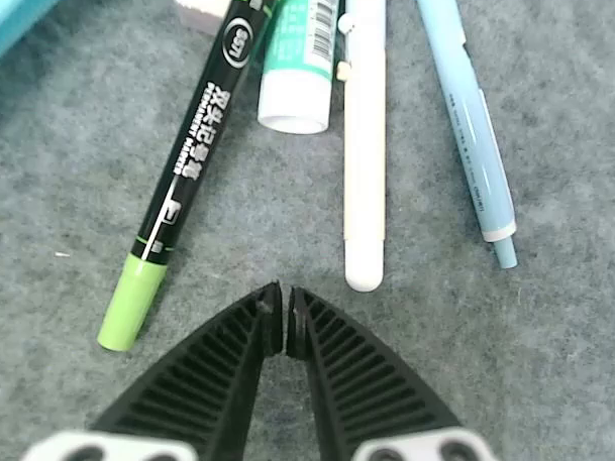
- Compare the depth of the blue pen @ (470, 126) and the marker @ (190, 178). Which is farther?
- the blue pen
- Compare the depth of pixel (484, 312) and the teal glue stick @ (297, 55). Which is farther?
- pixel (484, 312)
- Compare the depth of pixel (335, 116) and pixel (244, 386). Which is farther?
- pixel (335, 116)
